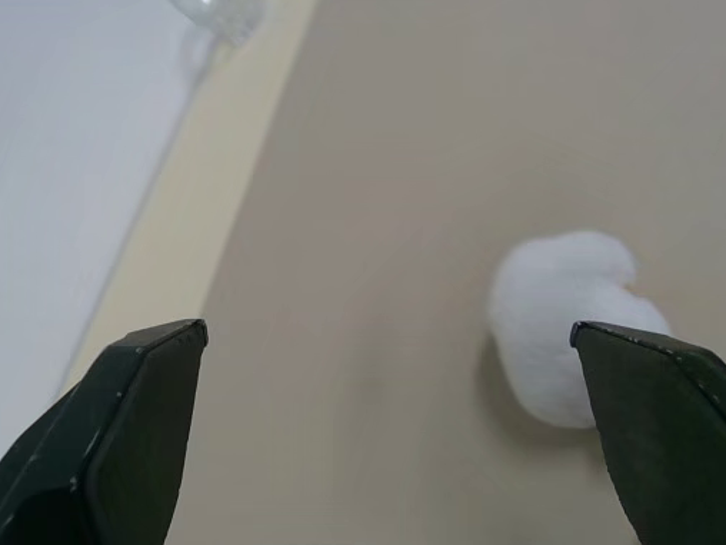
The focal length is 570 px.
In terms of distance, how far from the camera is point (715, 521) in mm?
66

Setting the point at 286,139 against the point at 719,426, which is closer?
the point at 719,426

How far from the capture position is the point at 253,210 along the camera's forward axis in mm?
446

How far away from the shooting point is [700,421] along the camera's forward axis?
0.07 m

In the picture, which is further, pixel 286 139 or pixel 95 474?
pixel 286 139

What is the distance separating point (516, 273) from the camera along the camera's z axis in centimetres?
20.9

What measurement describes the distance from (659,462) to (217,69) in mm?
669

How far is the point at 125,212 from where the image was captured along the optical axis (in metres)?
0.65

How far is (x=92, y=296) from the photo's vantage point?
601mm

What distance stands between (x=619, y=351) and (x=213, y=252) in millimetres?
407

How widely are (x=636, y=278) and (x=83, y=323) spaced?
0.55 metres

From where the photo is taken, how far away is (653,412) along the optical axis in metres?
0.08

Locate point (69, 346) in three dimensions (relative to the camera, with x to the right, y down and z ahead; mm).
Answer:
(-309, 78, 580)

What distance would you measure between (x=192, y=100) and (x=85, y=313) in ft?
0.91

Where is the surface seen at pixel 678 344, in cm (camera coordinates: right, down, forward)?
(4.6, 1.0, 8.3)

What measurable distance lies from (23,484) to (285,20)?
60.9 centimetres

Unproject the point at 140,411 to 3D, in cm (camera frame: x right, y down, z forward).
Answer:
(-2.7, 1.7, 6.8)

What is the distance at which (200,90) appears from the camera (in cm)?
66.4

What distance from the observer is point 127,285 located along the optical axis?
1.817 feet

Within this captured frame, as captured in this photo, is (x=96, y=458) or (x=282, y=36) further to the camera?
(x=282, y=36)
